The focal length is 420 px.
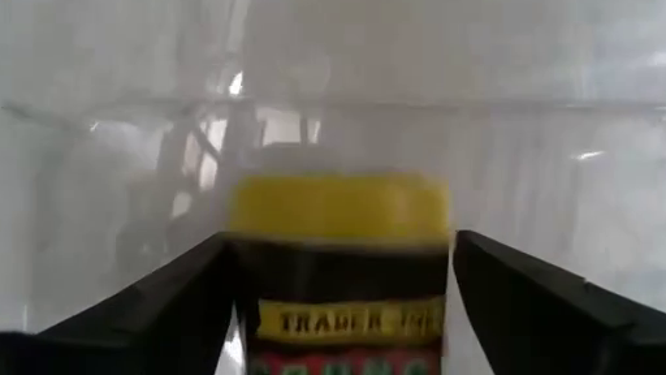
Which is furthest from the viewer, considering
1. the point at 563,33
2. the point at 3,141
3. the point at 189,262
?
the point at 563,33

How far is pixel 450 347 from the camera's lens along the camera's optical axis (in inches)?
5.25

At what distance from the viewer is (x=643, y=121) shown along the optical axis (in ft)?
0.475

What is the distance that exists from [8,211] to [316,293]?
0.327ft

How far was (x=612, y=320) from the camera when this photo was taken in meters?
0.064

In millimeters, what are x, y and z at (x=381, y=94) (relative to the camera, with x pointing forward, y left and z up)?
(134, -15, 29)

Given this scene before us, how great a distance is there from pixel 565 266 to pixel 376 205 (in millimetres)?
84

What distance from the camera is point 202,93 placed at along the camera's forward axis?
12.8cm

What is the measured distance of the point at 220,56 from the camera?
5.06 inches

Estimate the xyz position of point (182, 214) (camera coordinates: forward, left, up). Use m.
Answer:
(0.127, 0.046, -0.008)

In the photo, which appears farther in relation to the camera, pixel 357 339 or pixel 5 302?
pixel 5 302

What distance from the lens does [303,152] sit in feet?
0.430

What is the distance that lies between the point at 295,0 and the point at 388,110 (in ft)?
0.148

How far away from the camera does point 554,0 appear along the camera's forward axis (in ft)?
0.464

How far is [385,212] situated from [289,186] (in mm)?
22

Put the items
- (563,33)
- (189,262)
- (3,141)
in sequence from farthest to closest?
1. (563,33)
2. (3,141)
3. (189,262)

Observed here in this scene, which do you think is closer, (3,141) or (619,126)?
(3,141)

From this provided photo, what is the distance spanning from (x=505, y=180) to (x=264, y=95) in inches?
3.20

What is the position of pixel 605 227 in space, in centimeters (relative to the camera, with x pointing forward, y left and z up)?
(14.3, -8.9, -1.3)

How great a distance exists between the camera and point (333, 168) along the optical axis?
0.432 feet

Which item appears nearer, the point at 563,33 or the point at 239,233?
the point at 239,233

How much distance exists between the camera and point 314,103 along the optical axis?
0.432 feet

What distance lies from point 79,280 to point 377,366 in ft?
0.302
